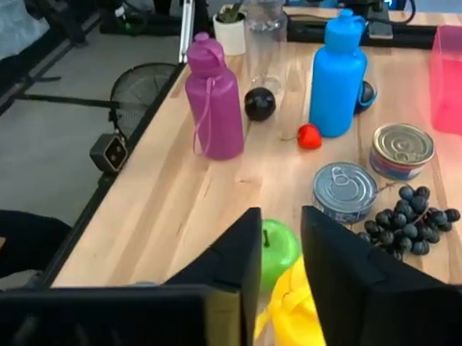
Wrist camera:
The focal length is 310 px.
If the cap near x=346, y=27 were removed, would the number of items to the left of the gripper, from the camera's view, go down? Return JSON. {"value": "no"}
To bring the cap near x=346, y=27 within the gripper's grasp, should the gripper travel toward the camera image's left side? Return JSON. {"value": "no"}
